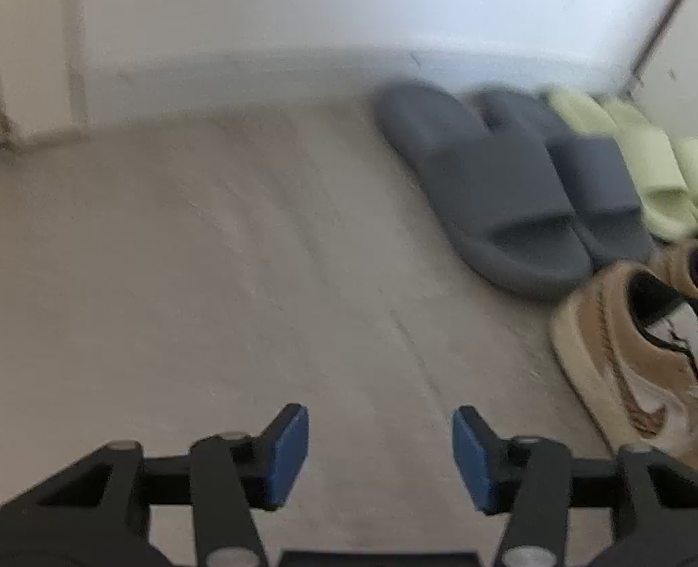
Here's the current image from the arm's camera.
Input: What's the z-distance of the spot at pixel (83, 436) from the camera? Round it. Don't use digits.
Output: twenty-four centimetres
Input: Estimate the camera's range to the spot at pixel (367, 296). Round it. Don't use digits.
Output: thirty-three centimetres
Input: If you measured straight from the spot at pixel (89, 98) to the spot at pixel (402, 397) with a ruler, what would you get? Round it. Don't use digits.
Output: thirty-four centimetres
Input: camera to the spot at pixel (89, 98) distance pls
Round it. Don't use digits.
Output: thirty-seven centimetres
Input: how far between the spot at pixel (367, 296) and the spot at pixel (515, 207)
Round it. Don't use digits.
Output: thirteen centimetres
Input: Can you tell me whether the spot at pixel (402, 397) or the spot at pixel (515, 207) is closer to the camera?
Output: the spot at pixel (402, 397)
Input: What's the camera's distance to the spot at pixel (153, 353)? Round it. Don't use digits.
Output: twenty-eight centimetres
